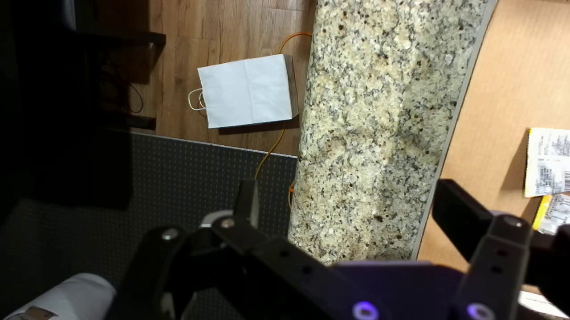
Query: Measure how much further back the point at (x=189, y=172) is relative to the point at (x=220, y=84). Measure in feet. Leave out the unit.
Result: 0.8
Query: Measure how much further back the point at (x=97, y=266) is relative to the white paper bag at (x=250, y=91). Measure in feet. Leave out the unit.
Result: 1.6
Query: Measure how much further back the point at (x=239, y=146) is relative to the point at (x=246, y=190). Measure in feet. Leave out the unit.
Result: 4.0
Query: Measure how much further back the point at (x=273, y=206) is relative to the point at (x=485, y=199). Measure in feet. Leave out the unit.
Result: 3.1
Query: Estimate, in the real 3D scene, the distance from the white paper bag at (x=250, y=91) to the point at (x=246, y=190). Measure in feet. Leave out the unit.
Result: 3.5
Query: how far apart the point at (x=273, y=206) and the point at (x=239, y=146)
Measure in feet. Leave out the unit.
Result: 1.0
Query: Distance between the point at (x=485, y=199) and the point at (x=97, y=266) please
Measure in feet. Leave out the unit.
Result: 5.9
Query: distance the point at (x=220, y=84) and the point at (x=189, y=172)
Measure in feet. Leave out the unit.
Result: 1.4
